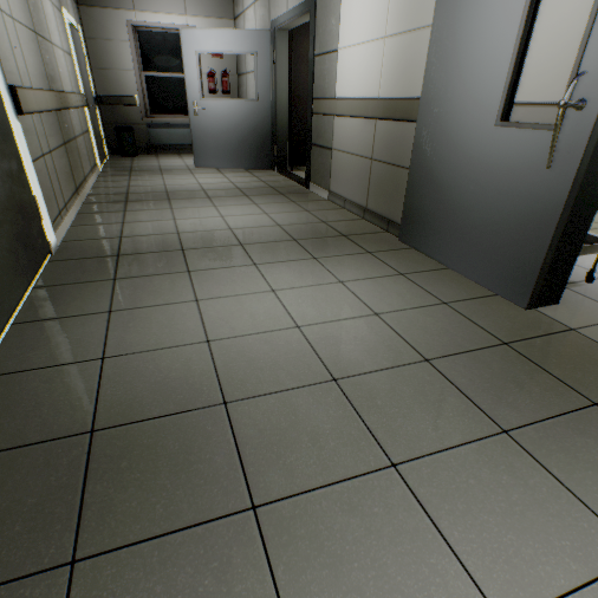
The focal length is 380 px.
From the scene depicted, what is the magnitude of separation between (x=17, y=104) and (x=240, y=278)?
1993 millimetres

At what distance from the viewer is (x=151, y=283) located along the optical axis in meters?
2.62

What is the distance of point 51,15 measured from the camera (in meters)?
4.84

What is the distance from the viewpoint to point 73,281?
8.54ft

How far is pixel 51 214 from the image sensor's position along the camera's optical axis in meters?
3.28

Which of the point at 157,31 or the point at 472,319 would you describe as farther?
the point at 157,31

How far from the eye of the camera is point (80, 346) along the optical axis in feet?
6.23

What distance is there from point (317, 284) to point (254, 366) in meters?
1.03

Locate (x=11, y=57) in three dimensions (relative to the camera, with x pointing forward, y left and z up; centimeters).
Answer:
(298, 215, 179)

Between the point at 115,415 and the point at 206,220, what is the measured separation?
2.91 meters

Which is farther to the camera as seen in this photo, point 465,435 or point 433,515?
point 465,435

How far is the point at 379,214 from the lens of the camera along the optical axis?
13.0 feet

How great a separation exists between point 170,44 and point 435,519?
1012 cm

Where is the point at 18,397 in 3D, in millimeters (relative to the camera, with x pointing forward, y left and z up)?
(1550, 1171, -415)

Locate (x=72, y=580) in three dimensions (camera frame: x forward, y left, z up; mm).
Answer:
(930, 589, -734)

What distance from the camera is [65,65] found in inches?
205

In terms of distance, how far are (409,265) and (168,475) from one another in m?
2.39

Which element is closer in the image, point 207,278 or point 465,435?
point 465,435

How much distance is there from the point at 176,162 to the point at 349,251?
19.6ft

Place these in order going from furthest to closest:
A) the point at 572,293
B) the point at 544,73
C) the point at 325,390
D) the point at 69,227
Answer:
the point at 69,227, the point at 572,293, the point at 544,73, the point at 325,390

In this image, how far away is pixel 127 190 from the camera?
5.33 metres

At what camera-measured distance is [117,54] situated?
322 inches

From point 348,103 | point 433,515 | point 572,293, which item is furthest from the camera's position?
point 348,103
